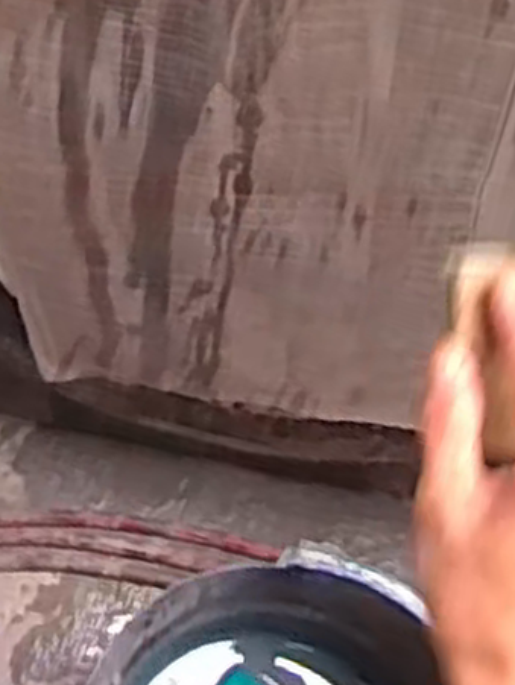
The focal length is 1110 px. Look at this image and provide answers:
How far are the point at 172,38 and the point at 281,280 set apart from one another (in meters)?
0.220

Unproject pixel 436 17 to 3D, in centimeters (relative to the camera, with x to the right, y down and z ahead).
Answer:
(8.1, -14.7, 49.5)

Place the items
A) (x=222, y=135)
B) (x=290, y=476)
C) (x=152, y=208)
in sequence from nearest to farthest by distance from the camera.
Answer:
(x=222, y=135) < (x=152, y=208) < (x=290, y=476)

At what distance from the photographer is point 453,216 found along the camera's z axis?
649 millimetres

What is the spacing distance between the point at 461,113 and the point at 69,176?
23.2cm

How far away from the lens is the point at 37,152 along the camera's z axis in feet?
2.066

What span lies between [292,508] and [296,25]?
594mm

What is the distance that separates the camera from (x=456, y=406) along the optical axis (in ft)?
1.603

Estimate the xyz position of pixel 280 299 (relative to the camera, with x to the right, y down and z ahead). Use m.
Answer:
(0.015, -0.029, 0.742)

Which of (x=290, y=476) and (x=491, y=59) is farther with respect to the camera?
(x=290, y=476)

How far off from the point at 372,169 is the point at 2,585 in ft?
1.714

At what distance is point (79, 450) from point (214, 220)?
40.8 cm

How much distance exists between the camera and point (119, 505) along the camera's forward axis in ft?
3.251

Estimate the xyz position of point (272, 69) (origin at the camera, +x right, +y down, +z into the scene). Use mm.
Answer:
(8, -135, 540)

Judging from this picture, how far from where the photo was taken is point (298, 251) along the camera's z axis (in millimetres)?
677

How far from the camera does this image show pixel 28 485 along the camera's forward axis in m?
0.989

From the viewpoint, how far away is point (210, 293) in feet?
2.480

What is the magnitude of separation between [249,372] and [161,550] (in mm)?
210

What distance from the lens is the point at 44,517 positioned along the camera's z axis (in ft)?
3.133

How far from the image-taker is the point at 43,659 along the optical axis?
3.043 feet

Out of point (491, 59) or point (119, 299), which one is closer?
point (491, 59)

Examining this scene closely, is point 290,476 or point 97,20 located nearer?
point 97,20

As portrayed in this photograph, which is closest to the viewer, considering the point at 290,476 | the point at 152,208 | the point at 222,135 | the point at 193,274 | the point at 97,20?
the point at 97,20
